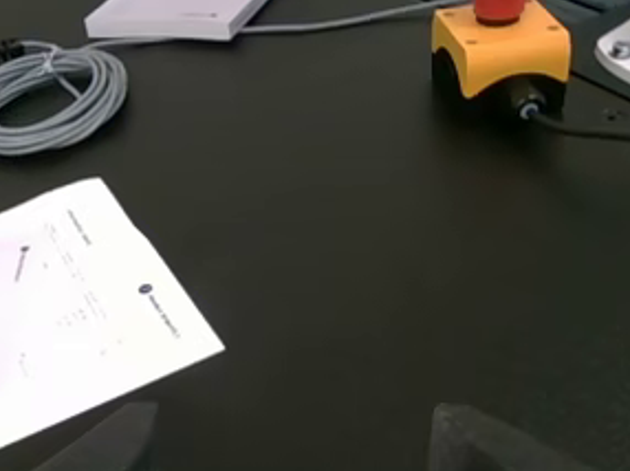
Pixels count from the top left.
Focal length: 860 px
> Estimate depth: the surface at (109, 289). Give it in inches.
20.1
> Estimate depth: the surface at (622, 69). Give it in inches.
25.8
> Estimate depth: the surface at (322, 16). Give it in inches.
31.8
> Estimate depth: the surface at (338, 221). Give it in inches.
21.7
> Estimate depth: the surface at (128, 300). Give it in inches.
19.7
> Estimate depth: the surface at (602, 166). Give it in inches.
22.7
